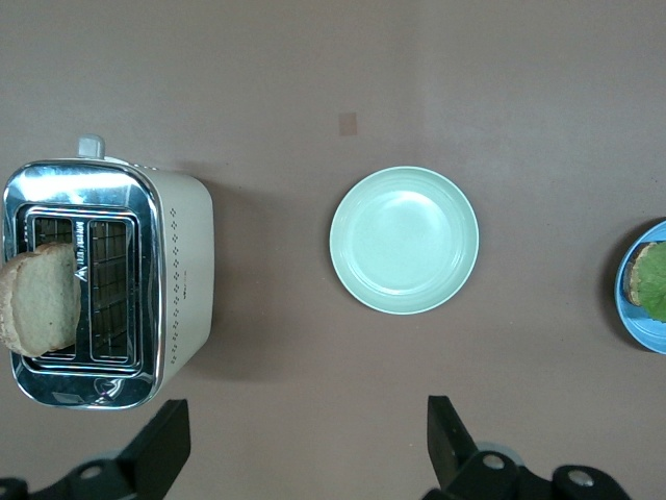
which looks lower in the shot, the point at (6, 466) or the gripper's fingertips The point at (6, 466) is lower in the shot.
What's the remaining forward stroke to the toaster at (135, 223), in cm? Roughly 22.0 centimeters.
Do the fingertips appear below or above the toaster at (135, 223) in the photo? In the photo, the fingertips are below the toaster at (135, 223).
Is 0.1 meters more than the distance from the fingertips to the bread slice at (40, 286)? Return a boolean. false
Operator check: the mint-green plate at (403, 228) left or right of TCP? Right, I think.
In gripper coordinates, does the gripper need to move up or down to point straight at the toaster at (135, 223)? It's up in the gripper's frame.
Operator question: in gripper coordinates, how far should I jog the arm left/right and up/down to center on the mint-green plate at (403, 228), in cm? Move 10.1 centimeters right and 6.3 centimeters up.
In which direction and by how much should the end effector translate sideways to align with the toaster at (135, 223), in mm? About 178 millimeters left, I think.
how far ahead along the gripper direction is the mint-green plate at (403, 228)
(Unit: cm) 39.4 centimeters in the pointing direction.
